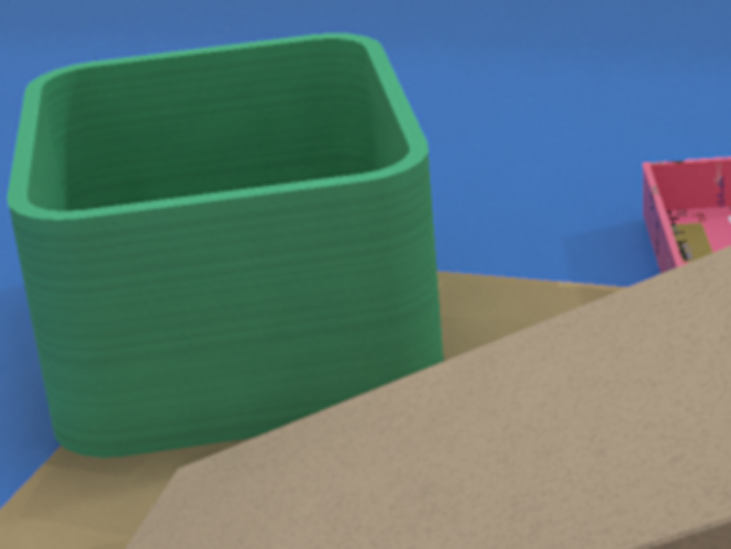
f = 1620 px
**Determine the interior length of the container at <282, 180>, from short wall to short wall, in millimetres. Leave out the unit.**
94

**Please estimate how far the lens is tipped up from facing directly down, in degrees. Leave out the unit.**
64

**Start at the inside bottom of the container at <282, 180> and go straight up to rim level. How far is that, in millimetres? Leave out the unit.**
53

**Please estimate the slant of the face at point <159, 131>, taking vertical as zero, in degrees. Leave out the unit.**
0

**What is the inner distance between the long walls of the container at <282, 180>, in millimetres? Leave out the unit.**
82

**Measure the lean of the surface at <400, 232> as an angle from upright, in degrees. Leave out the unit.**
0

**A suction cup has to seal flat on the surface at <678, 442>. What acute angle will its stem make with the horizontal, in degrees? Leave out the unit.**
63

